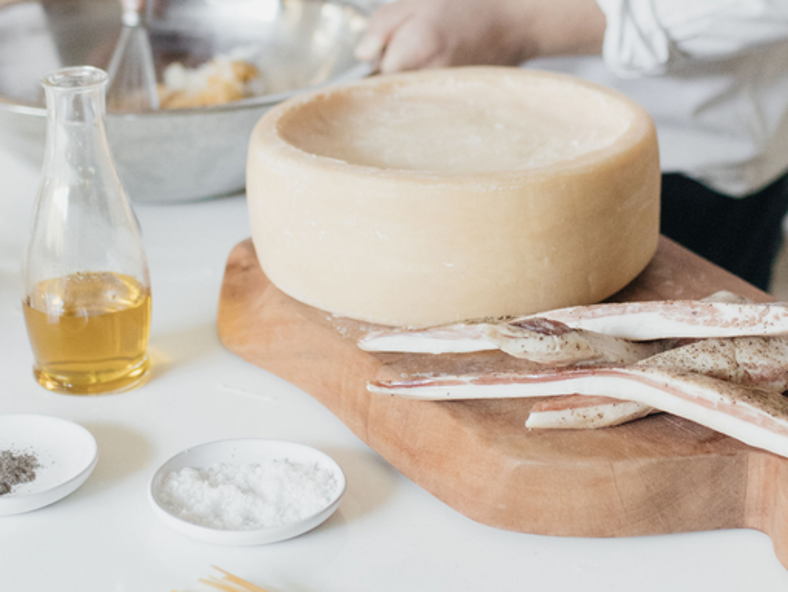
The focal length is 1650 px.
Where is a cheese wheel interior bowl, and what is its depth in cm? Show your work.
Location: (455, 193)
Opposite edges: (247, 203), (658, 187)
Apparent size = √((658 − 247)² + (203 − 187)²) = 411 px
True size ≈ 23.3 cm
Depth = focal length × true size ÷ apparent size = 1650 × 23.3 ÷ 411 = 93.5 cm
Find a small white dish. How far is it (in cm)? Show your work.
Location: (246, 458)
Opposite edges: (149, 492), (343, 483)
Apparent size = √((343 − 149)² + (492 − 483)²) = 194 px
True size ≈ 10.0 cm
Depth = focal length × true size ÷ apparent size = 1650 × 10.0 ÷ 194 = 85.1 cm
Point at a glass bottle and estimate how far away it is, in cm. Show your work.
Location: (85, 252)
Opposite edges: (73, 67), (91, 391)
Apparent size = √((91 − 73)² + (391 − 67)²) = 324 px
True size ≈ 18.0 cm
Depth = focal length × true size ÷ apparent size = 1650 × 18.0 ÷ 324 = 91.7 cm
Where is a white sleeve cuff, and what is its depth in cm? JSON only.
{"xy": [626, 8], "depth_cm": 117.0}
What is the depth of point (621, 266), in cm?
96.4
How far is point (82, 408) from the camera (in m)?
0.92
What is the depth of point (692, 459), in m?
0.81
